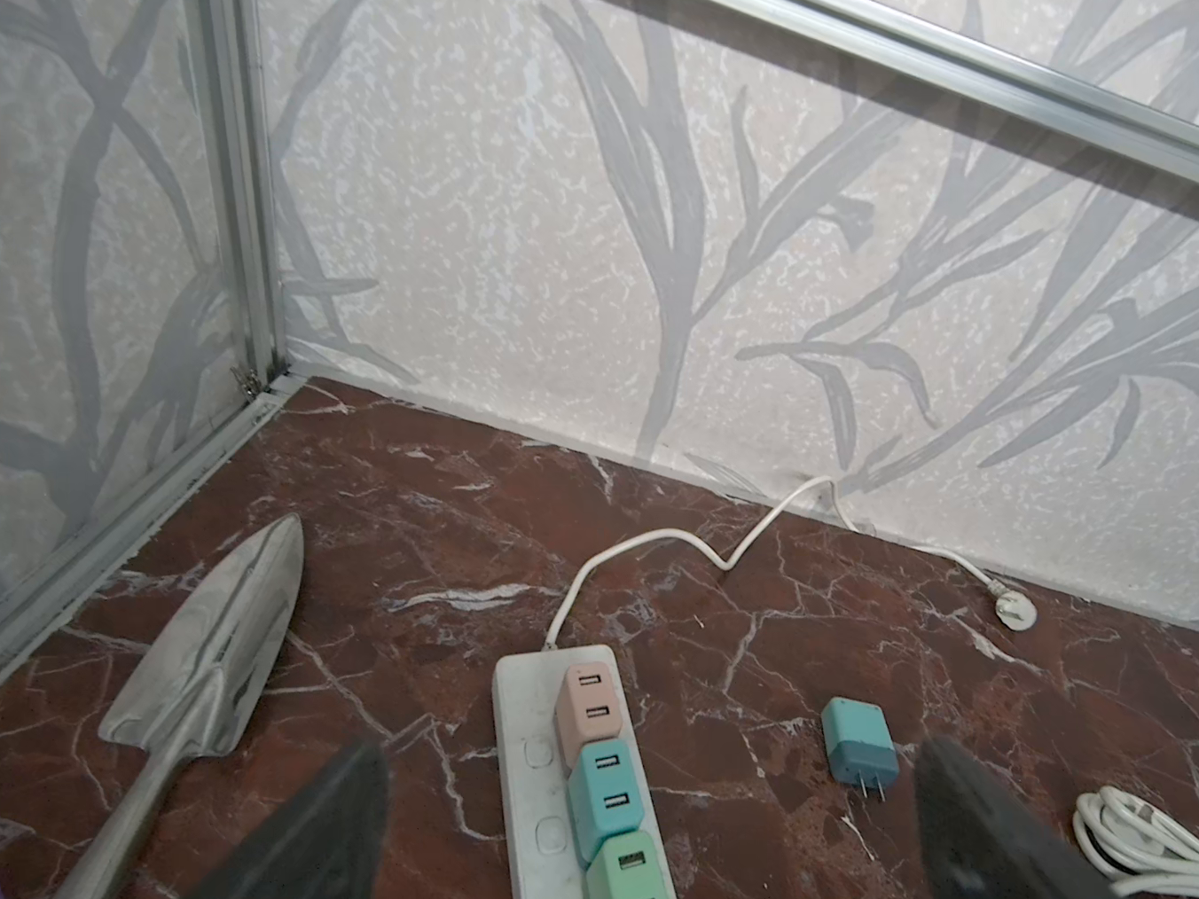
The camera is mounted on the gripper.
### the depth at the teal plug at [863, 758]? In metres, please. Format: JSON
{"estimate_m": 0.405}

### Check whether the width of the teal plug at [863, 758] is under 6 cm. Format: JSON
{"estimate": true}

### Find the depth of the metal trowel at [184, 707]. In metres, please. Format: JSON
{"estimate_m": 0.324}

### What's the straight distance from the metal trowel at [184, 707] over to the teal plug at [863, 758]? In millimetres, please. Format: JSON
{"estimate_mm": 412}

